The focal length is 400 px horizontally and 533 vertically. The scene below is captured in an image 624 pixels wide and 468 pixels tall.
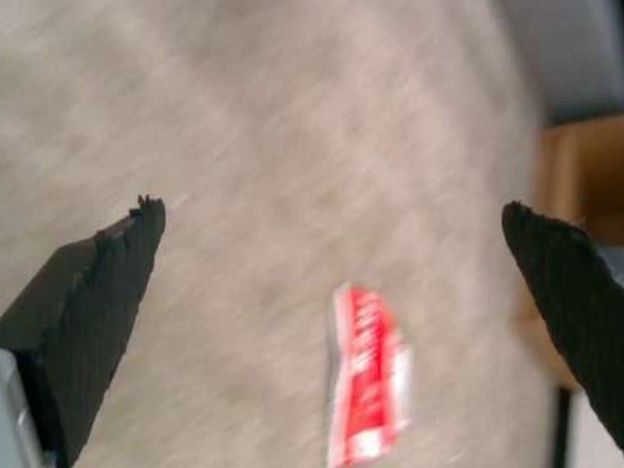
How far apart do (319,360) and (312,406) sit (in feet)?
0.11

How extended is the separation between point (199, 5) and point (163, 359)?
0.701 ft

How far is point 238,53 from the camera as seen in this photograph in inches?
13.70

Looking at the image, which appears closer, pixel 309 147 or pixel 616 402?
pixel 616 402

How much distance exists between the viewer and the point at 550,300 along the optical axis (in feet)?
0.35

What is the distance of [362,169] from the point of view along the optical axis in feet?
1.51

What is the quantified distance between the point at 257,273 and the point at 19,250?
0.583ft

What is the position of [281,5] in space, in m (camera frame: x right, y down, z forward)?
(-0.030, -0.168, 0.386)

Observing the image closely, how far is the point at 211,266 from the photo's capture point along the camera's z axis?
331 millimetres

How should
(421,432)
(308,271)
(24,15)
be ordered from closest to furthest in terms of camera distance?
(24,15) → (308,271) → (421,432)

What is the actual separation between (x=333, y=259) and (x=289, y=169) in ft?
0.29

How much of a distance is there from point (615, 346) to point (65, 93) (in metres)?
0.30

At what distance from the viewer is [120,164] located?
0.924 ft

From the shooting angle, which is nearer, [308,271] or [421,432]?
[308,271]

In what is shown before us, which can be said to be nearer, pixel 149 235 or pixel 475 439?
pixel 149 235

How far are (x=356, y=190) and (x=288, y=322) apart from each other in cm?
14.1

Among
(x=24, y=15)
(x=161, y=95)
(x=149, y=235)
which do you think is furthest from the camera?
(x=161, y=95)

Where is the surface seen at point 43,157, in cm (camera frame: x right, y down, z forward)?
(-17.1, -3.7, 25.0)

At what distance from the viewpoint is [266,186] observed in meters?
0.37

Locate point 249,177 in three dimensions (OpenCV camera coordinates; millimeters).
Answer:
(-56, -37, 356)

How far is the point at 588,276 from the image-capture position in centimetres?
9.2

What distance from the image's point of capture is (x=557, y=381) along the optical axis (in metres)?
0.88

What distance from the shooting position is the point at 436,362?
0.56m
